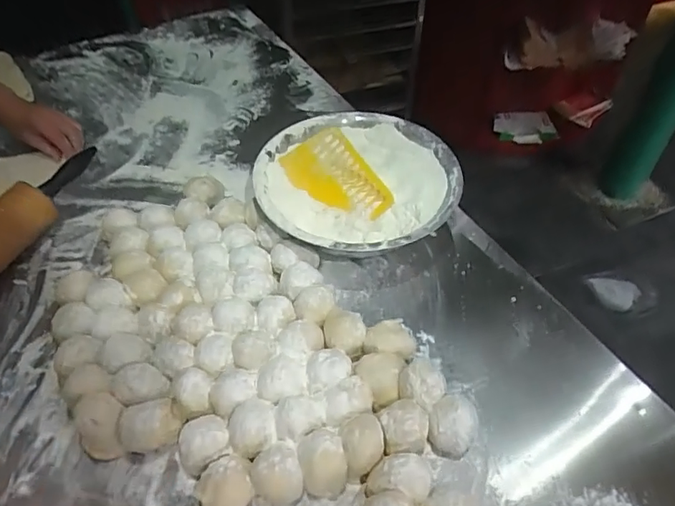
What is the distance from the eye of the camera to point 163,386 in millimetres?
572

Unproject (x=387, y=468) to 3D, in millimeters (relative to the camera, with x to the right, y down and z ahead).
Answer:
(47, 203, 499)

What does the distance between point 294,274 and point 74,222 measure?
0.358 metres

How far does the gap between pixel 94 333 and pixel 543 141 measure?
2.006 m

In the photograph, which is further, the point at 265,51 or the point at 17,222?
the point at 265,51

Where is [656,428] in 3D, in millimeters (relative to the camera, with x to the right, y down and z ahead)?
(714, 392, 1183)

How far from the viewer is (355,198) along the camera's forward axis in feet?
2.422

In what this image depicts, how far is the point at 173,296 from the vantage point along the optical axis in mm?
622

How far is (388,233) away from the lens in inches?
27.93

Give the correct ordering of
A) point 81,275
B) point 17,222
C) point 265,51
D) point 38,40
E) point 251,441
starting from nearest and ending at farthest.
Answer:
point 251,441, point 81,275, point 17,222, point 38,40, point 265,51

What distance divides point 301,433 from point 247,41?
1001 mm

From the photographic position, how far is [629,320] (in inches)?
65.35

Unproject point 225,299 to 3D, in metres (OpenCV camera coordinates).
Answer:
(-0.137, 0.056, 0.646)

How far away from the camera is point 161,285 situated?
0.639m

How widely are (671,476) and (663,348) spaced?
1.194 ft

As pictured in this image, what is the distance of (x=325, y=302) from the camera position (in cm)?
61.5

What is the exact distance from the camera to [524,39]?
1.658 m

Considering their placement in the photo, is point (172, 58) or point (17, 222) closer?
point (17, 222)

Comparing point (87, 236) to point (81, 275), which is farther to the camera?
point (87, 236)

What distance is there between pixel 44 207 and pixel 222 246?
0.261 metres

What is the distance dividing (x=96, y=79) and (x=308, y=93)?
43.6cm

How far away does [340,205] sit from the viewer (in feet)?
2.426

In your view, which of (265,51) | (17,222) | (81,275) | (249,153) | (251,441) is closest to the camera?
(251,441)
